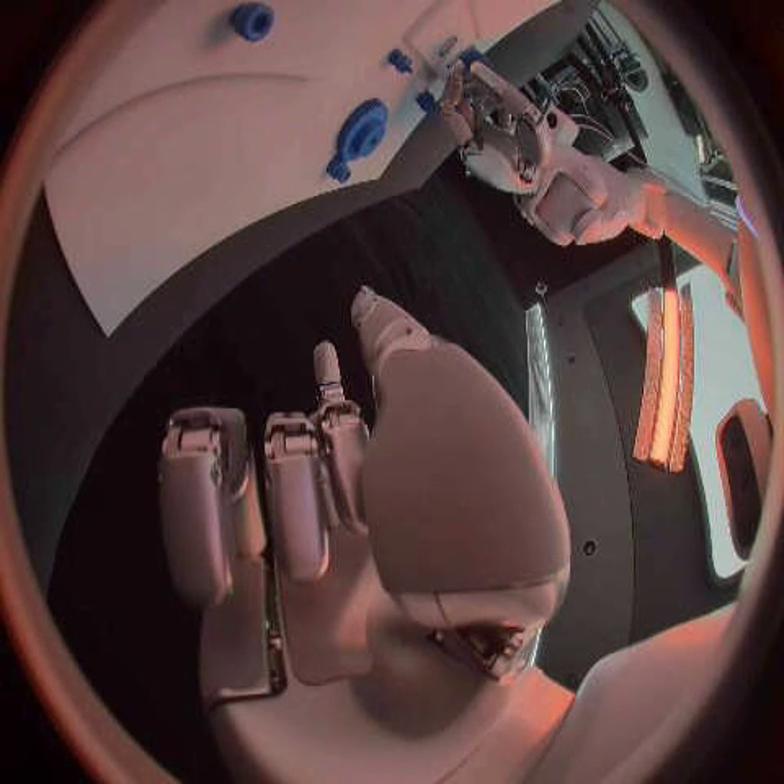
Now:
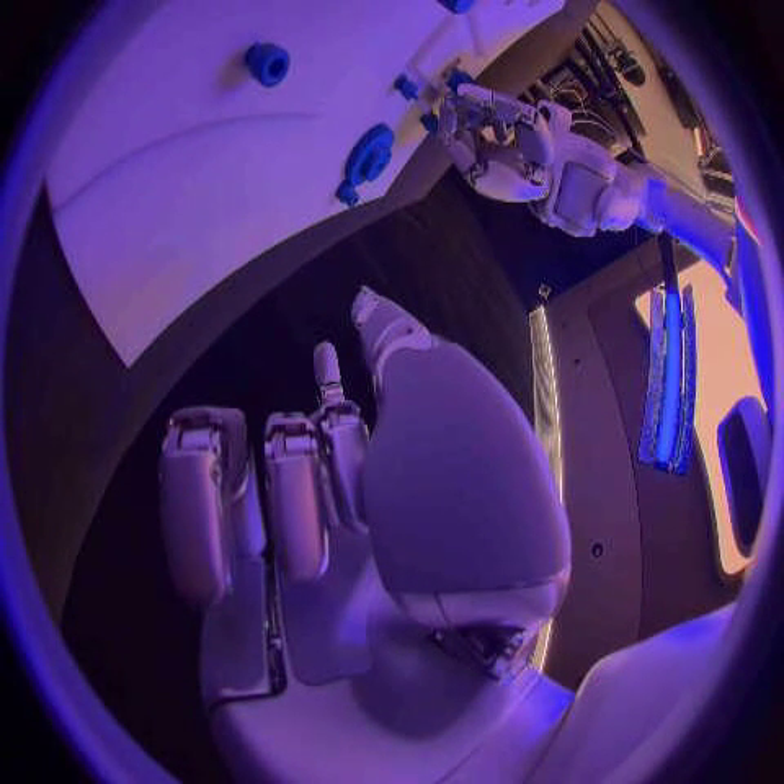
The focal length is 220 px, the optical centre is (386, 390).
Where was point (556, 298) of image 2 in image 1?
[552, 296]
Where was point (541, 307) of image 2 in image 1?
[537, 305]
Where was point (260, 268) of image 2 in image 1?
[247, 243]
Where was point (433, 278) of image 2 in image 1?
[429, 270]
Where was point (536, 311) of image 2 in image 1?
[532, 308]
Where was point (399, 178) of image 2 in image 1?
[394, 162]
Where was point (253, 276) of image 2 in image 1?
[240, 252]
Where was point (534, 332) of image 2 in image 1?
[530, 330]
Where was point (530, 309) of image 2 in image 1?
[526, 307]
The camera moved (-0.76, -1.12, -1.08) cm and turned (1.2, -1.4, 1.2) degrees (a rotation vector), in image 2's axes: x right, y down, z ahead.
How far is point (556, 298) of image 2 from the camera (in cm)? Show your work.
In image 1: (552, 296)
Lens distortion: too large to triangulate
Depth by eye ≈ 199.4 cm
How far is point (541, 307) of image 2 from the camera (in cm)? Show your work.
In image 1: (537, 305)
Lens distortion: too large to triangulate
Depth by eye ≈ 214.9 cm
